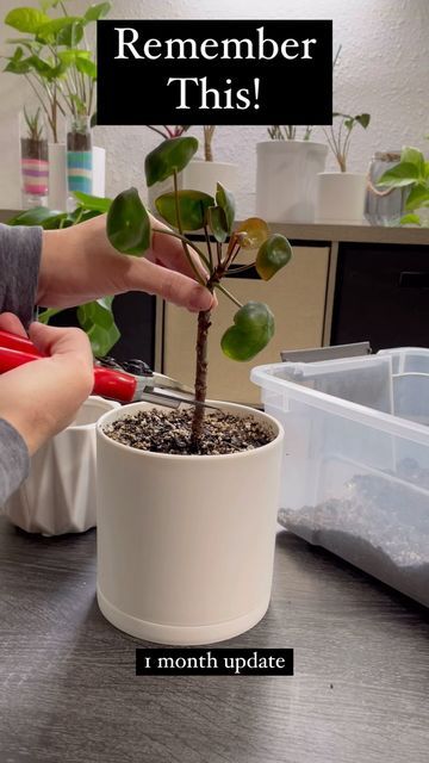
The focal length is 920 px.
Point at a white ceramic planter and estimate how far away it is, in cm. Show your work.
Position in the image: (185, 537)
Opposite edges: (175, 641), (218, 403)
Apparent size = sqrt((218 - 175)^2 + (641 - 403)^2) = 242 px
Physical size ≈ 17.5 cm
Distance from the camera = focal length * physical size / apparent size = 920 * 17.5 / 242 = 66.5 cm
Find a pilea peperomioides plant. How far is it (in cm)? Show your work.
Position in the image: (210, 261)
Opposite edges: (157, 147), (248, 359)
Apparent size = sqrt((248 - 157)^2 + (359 - 147)^2) = 231 px
Physical size ≈ 16.6 cm
Distance from the camera = focal length * physical size / apparent size = 920 * 16.6 / 231 = 66.1 cm
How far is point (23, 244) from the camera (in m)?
0.799
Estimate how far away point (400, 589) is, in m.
0.739
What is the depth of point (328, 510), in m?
0.813
